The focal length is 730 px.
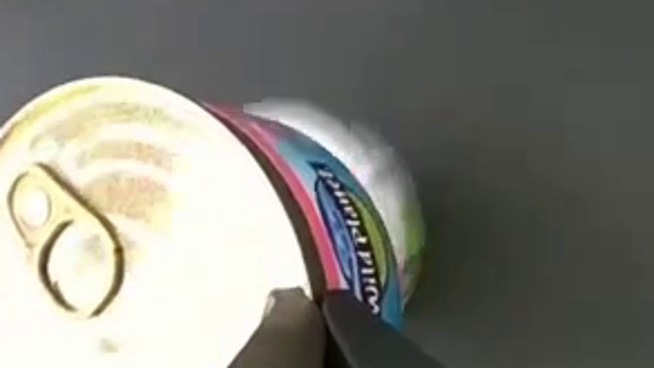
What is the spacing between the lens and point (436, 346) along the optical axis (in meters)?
0.230

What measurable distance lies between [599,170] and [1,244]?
0.159 m

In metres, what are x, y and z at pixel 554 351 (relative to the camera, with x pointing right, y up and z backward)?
(0.064, -0.048, -0.212)

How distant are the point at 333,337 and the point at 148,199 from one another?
5.2 centimetres

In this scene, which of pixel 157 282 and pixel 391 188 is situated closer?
pixel 157 282

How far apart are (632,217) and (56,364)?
0.154 metres

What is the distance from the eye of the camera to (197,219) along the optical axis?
121 millimetres

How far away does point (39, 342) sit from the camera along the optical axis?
132mm

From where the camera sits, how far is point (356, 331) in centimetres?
9.0

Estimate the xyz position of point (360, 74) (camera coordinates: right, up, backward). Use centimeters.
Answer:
(1.1, 3.8, -25.5)

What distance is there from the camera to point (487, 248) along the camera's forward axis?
22.5 cm

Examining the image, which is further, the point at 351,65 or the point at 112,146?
the point at 351,65

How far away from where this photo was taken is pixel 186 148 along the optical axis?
12.3 cm

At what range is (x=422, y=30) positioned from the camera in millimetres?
244

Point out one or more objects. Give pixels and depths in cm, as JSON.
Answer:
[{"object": "cream-lidded can", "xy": [114, 282], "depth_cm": 12.6}]

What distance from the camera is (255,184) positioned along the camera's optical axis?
0.387ft

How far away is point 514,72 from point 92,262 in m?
0.147

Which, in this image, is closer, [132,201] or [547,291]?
[132,201]
